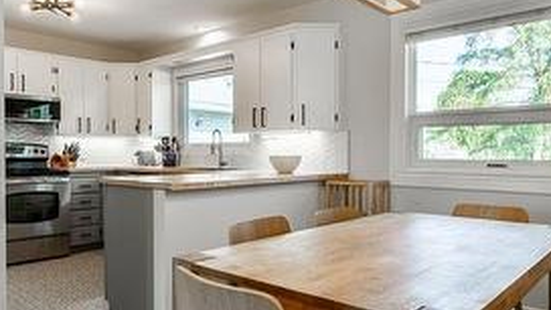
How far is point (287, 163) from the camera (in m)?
3.752
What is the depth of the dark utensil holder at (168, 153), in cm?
530.3
